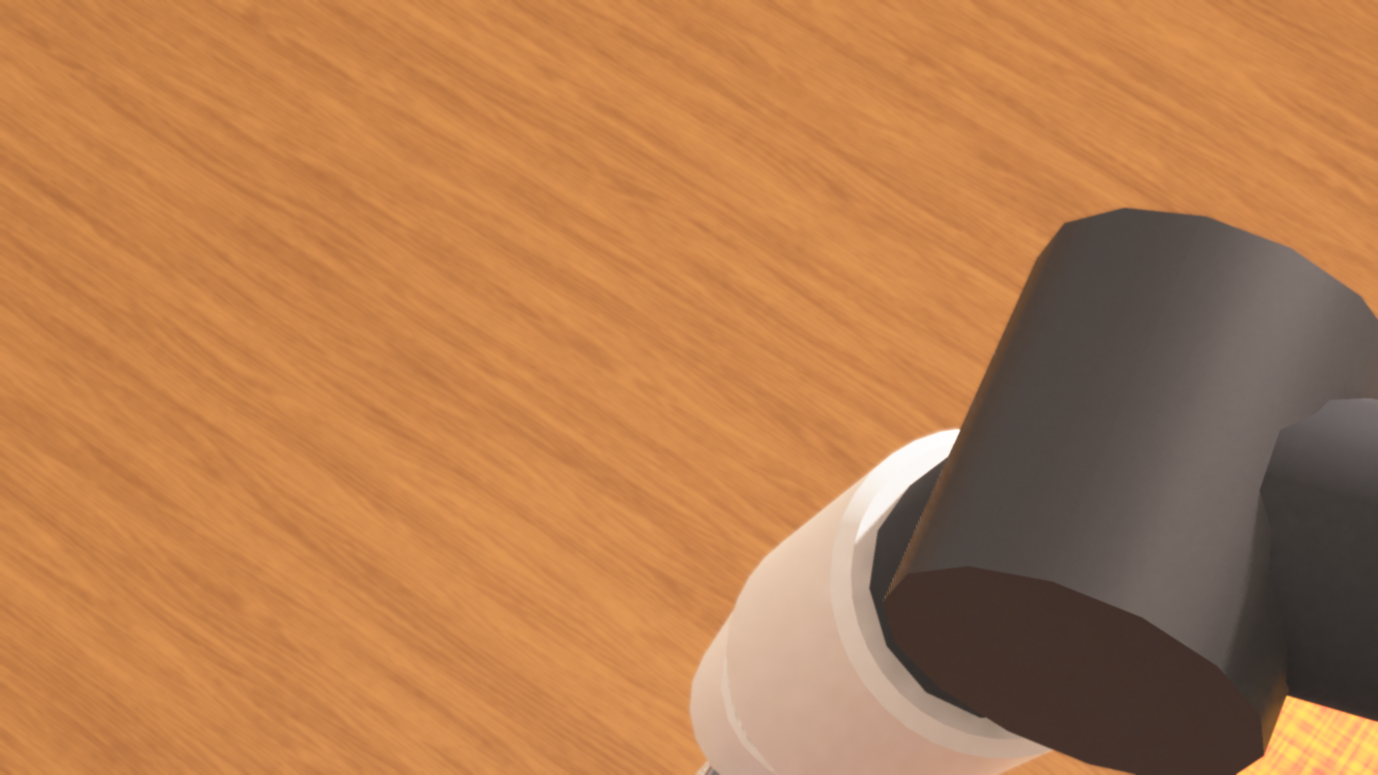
The spot at column 1079, row 334 — depth in metres? Roughly is fine. Number only.

0.5

distance from camera to the spot at column 738, row 396 in metres? Roughly is fine. Number only.

2.0

The spot at column 569, row 185 is how far from the camera in metres? Roughly is fine. Number only.

2.0

In this picture, how far from the camera is the spot at column 827, row 208 in metres? Roughly is fine. Number only.

2.0

How far does the spot at column 891, row 387 lie from the point of view of this shot in metres? Roughly is fine. Number only.

2.0

